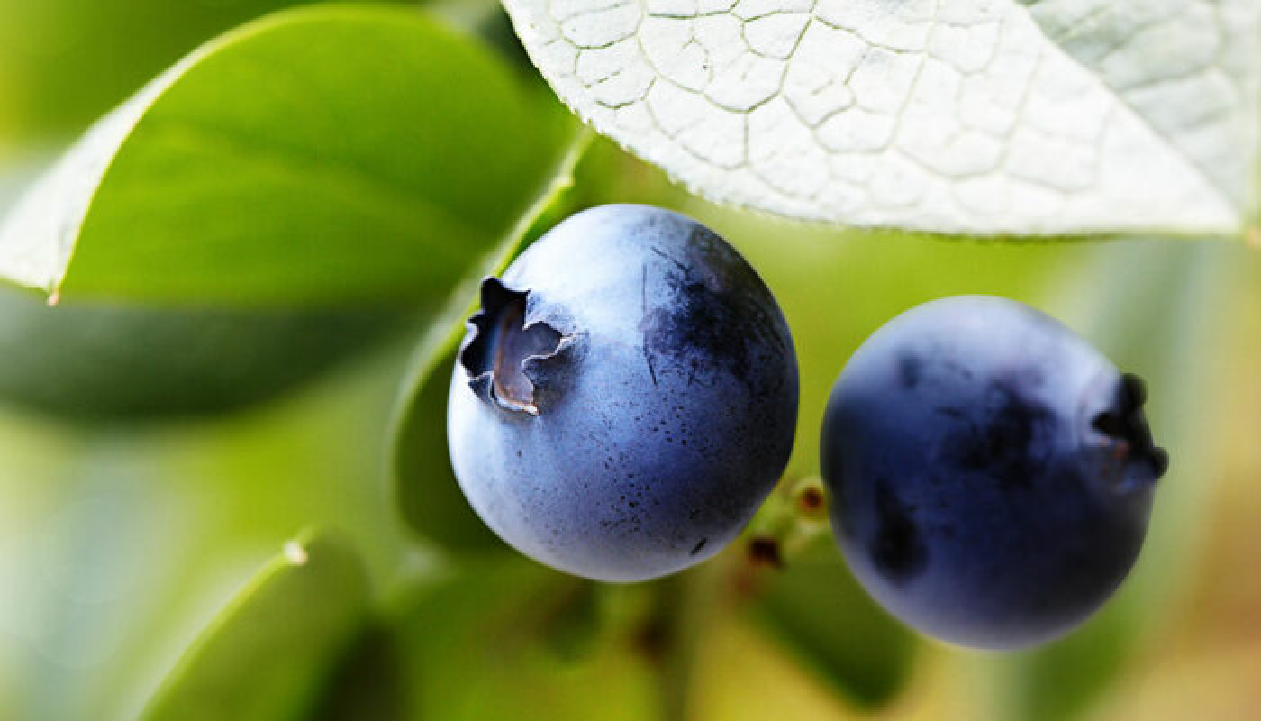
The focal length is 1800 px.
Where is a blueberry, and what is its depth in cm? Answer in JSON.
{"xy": [624, 397], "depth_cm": 6.9}
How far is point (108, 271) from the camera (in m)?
0.091
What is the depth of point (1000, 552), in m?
0.075
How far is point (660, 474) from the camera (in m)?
0.070
